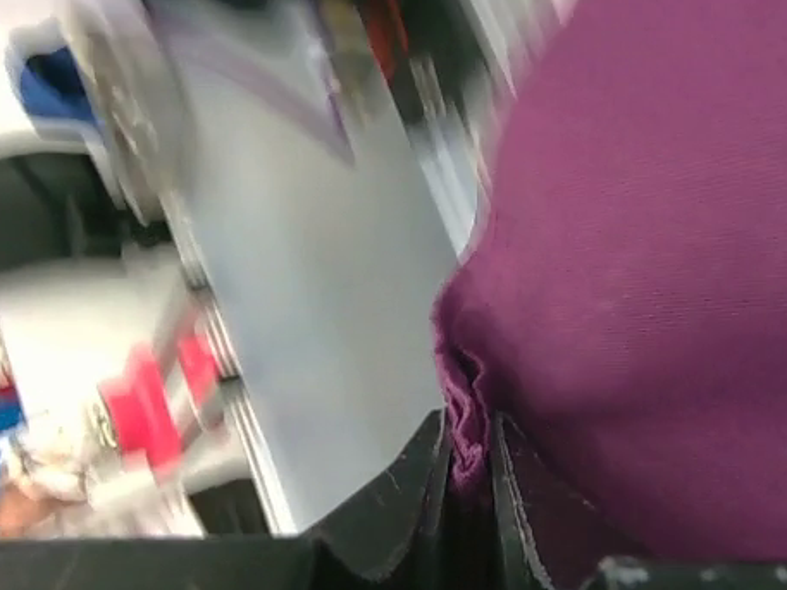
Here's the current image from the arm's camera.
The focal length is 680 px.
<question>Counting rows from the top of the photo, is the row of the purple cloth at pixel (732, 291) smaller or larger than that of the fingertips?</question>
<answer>The row number is smaller for the purple cloth at pixel (732, 291).</answer>
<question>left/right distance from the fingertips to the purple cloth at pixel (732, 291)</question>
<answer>Just about 5.9 cm to the right.</answer>
